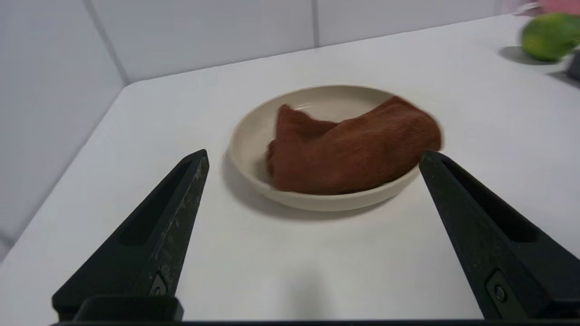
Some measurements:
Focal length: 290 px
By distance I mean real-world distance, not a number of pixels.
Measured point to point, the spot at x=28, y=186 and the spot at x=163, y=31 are 13.3 inches apart.
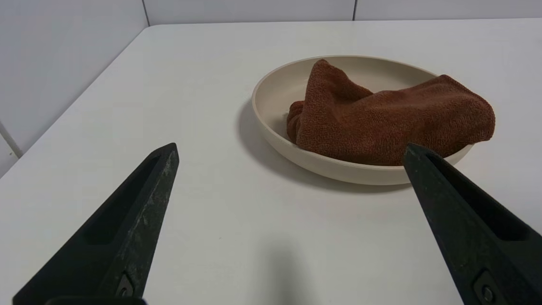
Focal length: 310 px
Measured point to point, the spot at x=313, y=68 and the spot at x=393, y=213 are 5.2 inches apart.
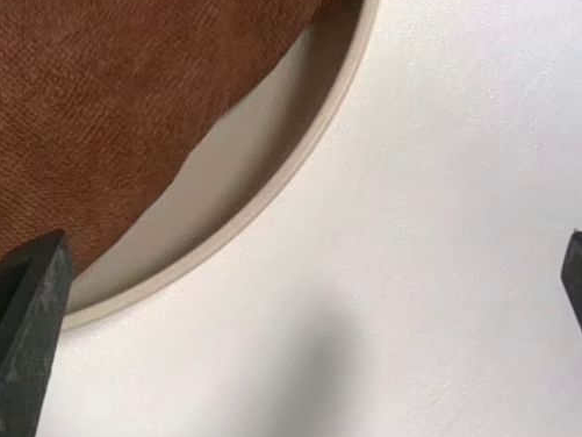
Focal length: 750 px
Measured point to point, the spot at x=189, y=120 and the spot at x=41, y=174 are 1.4 inches apart.
